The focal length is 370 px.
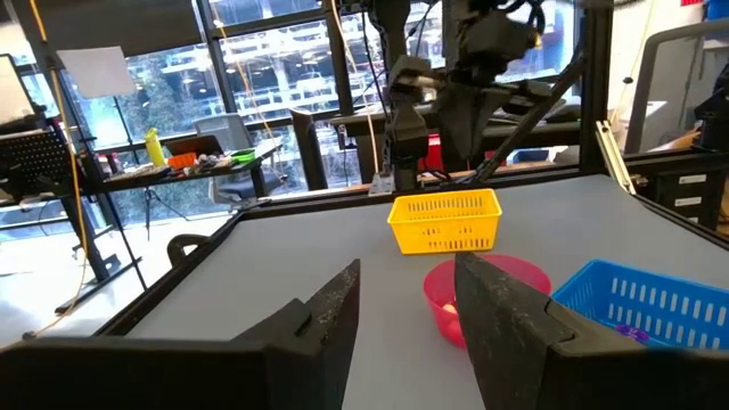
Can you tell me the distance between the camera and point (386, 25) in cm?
67.3

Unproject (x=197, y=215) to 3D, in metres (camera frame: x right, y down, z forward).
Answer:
(-1.665, 0.070, 3.591)

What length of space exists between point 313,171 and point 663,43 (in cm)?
192.8

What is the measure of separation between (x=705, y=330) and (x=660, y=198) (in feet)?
1.84

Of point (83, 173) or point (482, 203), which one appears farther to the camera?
point (83, 173)

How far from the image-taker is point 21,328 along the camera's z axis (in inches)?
91.77

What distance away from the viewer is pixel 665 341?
0.996 feet

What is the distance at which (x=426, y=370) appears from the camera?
328 mm

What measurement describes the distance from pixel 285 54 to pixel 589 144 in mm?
3202

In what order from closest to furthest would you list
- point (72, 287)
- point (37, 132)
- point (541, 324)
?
1. point (541, 324)
2. point (37, 132)
3. point (72, 287)

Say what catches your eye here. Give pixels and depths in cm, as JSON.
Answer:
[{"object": "yellow basket", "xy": [444, 222], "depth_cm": 50.3}]

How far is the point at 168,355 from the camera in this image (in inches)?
1.35

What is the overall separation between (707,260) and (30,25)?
174.58 inches

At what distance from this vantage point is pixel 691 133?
3.661 feet

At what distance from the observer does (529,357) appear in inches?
2.56

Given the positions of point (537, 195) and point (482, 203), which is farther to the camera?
point (537, 195)

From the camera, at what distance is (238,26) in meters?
3.32

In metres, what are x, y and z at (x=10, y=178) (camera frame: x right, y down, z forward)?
(-2.040, -0.174, 2.084)
